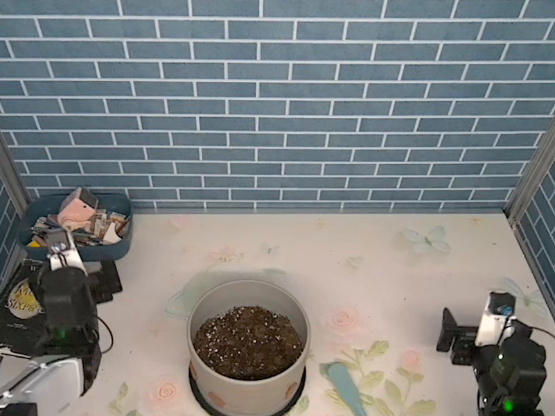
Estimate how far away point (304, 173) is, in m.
1.19
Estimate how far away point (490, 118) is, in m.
1.07
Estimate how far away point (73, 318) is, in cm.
68.4
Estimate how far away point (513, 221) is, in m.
1.27
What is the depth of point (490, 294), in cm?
78.6
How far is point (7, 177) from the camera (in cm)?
115.5
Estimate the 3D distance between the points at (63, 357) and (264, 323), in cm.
38.6
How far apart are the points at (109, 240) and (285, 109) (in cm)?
46.6
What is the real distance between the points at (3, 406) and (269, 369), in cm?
45.9
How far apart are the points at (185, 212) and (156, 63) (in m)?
0.38
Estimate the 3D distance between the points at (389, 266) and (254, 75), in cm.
51.2
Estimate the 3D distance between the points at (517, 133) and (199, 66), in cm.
68.7
